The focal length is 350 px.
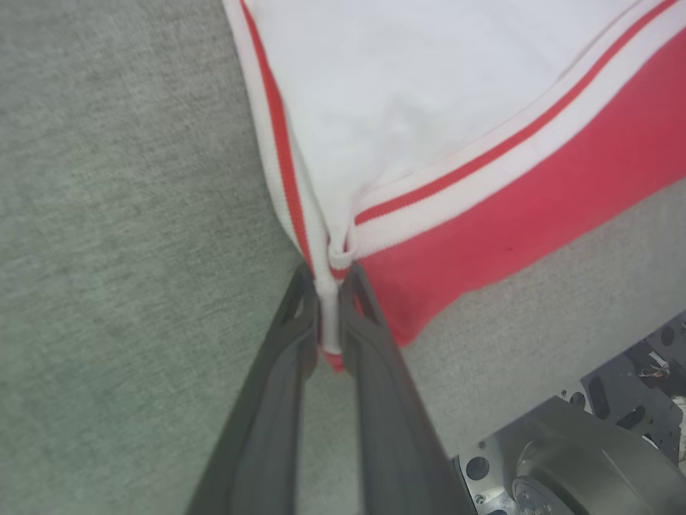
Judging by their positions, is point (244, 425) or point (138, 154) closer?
point (244, 425)

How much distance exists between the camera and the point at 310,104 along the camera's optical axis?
0.095m

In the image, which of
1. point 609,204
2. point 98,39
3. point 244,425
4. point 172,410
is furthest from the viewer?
point 609,204

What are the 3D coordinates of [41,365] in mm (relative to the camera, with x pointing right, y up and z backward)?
(-84, -30, -95)

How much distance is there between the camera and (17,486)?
100mm

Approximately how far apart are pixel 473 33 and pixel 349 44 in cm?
4.1

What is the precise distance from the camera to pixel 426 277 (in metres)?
0.114

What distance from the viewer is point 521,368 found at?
13.6 centimetres

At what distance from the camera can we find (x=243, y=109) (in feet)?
0.311

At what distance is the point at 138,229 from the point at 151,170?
0.054 ft

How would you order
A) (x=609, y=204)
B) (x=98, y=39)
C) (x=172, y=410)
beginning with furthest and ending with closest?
(x=609, y=204) → (x=172, y=410) → (x=98, y=39)

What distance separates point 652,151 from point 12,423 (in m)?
0.234

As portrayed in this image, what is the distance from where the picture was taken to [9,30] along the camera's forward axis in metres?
0.080

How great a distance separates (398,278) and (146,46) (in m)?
0.096

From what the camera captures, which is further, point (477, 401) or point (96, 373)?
point (477, 401)

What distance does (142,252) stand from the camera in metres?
0.095

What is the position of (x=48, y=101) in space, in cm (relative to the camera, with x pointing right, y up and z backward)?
(-7.5, 3.9, -8.4)

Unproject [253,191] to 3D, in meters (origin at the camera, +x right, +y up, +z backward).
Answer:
(-0.026, 0.019, -0.099)

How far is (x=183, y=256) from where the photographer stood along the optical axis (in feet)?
0.321

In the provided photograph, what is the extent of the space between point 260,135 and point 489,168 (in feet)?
0.237

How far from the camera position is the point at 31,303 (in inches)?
3.57

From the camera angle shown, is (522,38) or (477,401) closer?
(522,38)

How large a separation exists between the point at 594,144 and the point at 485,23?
2.28 inches
